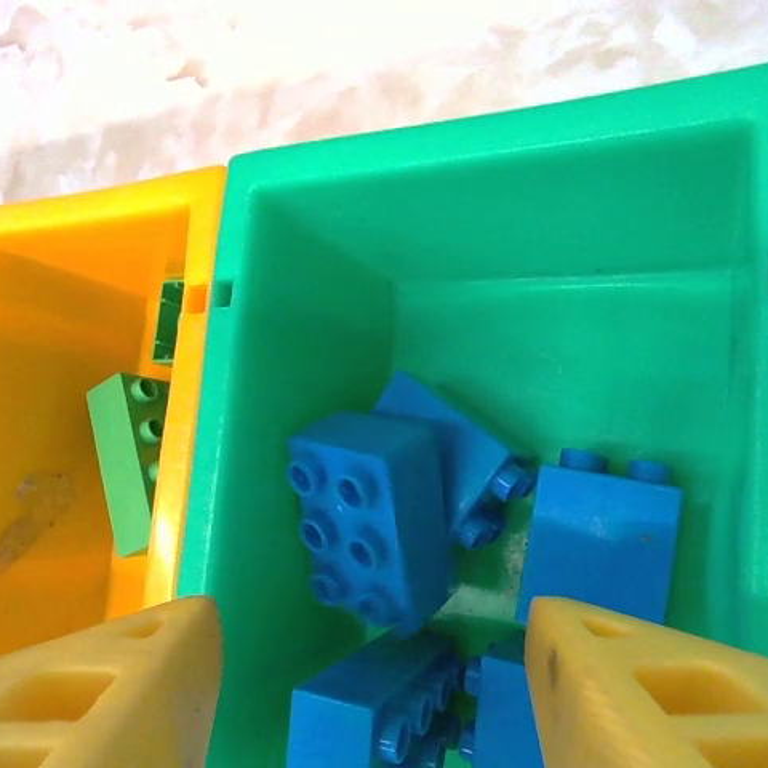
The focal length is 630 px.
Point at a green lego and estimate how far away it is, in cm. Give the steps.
Pixel: (125, 404)
Edge pixels: (110, 523), (130, 374)
Size in pixels = sqrt((130 - 110)**2 + (523 - 374)**2) = 150 px
Real size ~ 5.3 cm
Distance = focal length * real size / size in pixels = 630 * 5.3 / 150 = 22.3 cm
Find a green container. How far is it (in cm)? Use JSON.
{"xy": [599, 268], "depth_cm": 17.3}
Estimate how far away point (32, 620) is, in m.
0.231
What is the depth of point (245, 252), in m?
0.146
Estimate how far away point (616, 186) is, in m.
0.122
